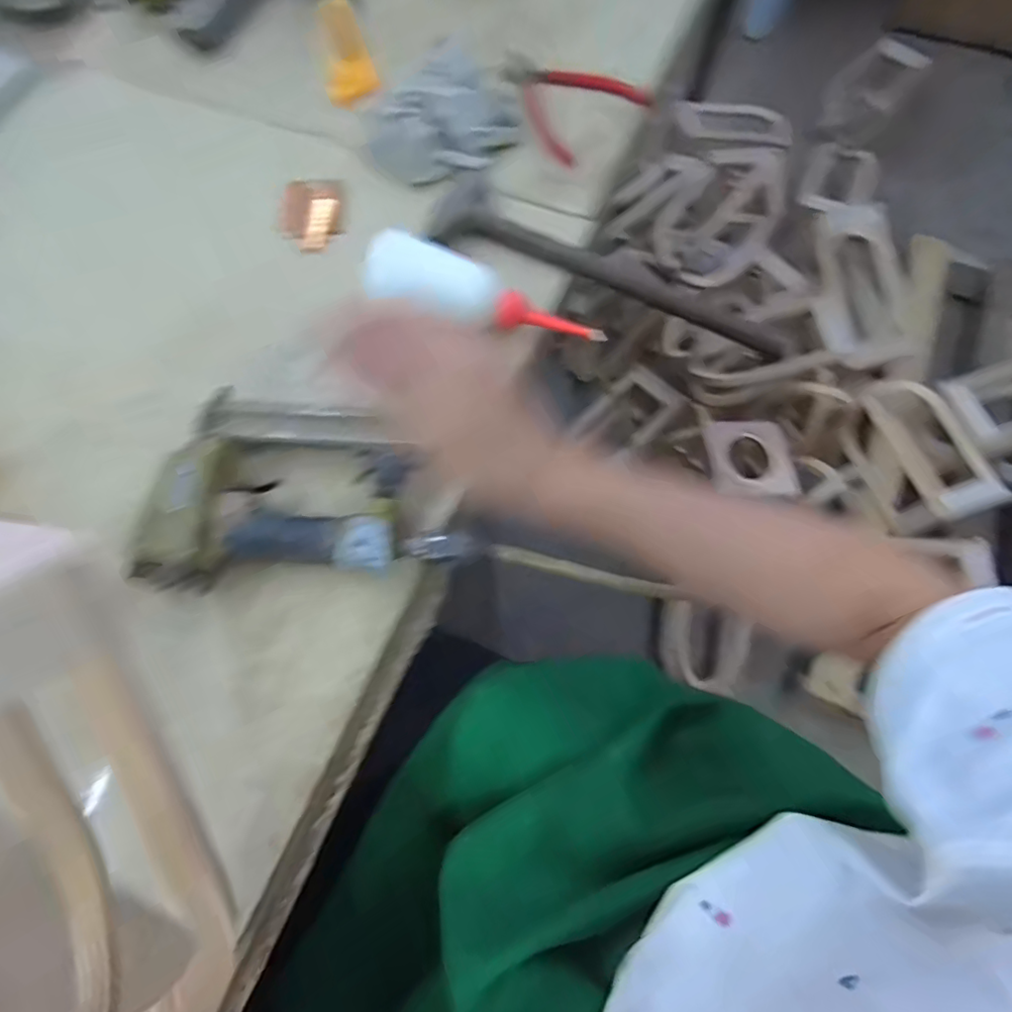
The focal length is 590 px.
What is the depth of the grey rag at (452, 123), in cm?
53.9
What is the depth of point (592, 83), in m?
0.55
